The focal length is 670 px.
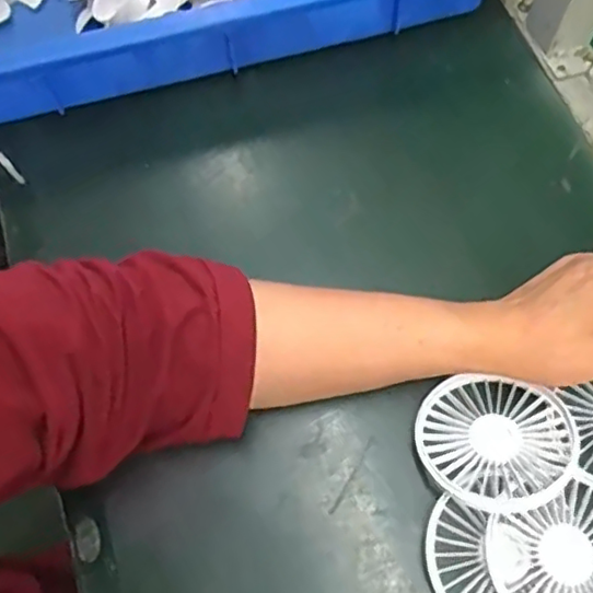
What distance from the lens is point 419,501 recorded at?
38.6cm

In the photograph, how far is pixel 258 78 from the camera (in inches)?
19.14

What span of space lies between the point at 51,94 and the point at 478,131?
29.5cm

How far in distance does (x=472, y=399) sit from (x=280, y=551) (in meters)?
0.142

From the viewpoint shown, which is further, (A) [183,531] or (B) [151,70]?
(B) [151,70]

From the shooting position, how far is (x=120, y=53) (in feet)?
1.407

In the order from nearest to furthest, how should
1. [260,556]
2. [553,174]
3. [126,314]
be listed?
[126,314]
[260,556]
[553,174]

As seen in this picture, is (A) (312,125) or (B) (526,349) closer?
(B) (526,349)

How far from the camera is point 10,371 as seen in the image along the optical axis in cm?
28.1

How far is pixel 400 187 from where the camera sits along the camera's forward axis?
1.554 ft

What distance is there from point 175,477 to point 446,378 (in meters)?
0.168

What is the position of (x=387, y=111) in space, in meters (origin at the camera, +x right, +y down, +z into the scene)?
(0.067, -0.137, 0.485)

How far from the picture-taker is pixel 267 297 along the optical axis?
0.365m

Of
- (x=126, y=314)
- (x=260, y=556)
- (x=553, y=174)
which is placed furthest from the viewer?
(x=553, y=174)

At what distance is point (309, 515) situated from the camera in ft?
1.270

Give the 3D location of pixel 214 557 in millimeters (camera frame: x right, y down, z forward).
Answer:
(-44, 143, 380)

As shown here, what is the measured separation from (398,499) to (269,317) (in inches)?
5.24

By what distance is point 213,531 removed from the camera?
384 mm

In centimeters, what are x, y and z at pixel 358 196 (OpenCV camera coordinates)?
(4.5, -7.2, 47.5)

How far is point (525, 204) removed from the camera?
45.9 centimetres

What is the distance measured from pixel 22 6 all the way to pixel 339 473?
407 mm

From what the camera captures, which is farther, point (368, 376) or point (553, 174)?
point (553, 174)

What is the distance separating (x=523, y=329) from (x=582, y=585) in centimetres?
13.9
